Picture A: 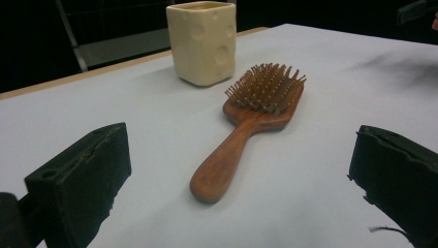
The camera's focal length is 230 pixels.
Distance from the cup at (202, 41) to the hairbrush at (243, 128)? 14.8 centimetres.
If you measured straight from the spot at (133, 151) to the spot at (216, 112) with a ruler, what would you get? 11.5 centimetres.
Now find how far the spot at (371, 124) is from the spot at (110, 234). 28.5 centimetres.
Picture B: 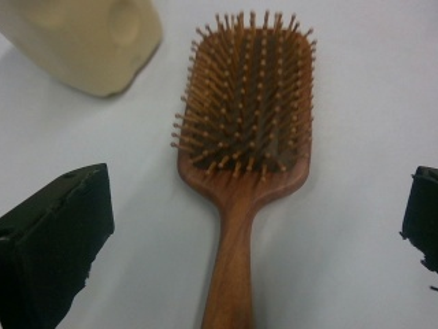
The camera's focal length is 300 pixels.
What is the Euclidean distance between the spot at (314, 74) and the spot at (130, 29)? 13.3 centimetres.
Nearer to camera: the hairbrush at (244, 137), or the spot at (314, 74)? The hairbrush at (244, 137).
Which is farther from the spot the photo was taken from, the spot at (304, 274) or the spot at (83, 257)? The spot at (304, 274).
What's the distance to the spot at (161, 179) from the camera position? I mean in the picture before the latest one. 20.3 centimetres.
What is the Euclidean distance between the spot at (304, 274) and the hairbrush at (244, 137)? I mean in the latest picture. 8.6 centimetres.
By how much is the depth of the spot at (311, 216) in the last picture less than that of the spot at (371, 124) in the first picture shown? 8.0 centimetres.
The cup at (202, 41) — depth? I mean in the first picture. 30.9 centimetres.
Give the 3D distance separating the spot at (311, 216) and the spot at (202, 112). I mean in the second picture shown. 9.1 centimetres.
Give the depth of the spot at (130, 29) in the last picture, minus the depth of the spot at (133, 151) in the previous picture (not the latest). -3.1 centimetres.
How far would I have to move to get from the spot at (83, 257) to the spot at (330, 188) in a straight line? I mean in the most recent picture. 14.9 centimetres.
